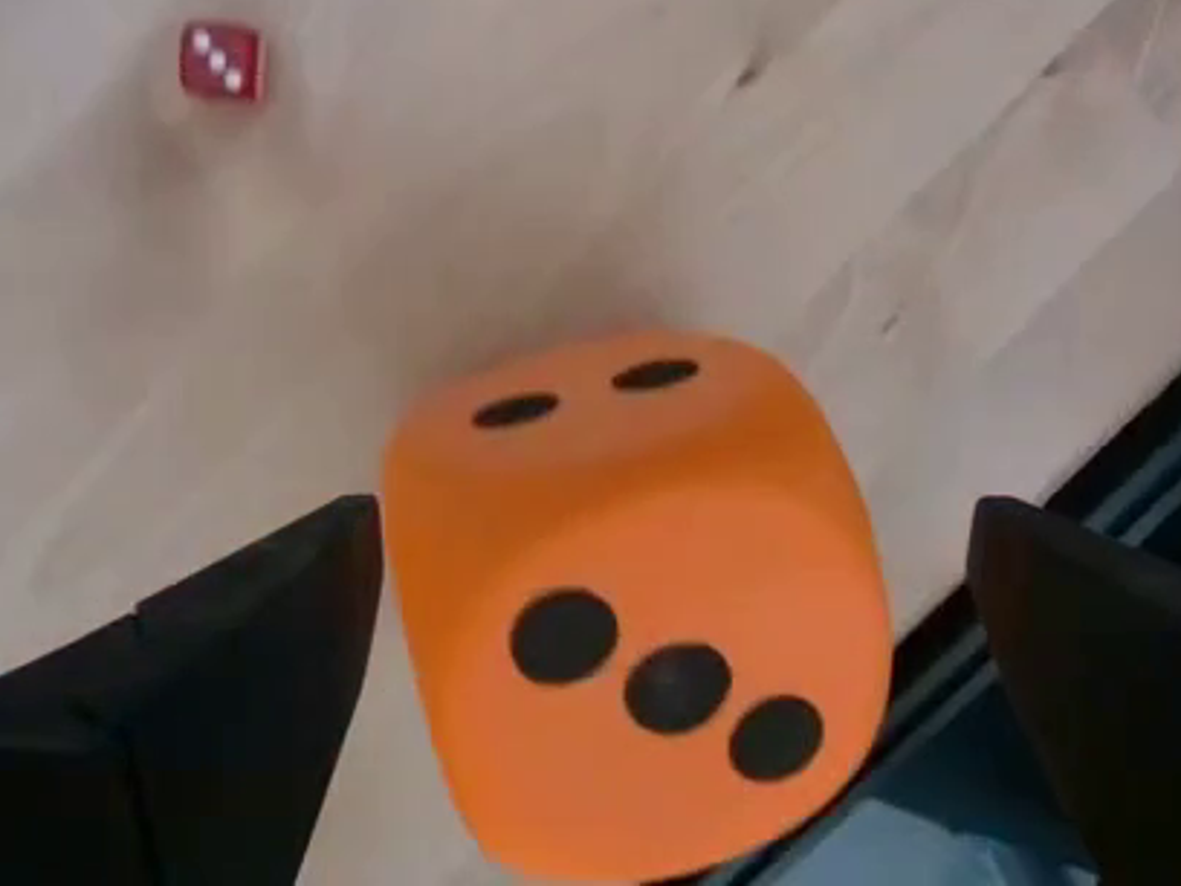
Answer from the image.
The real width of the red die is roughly 14 mm.
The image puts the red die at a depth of 172 mm.
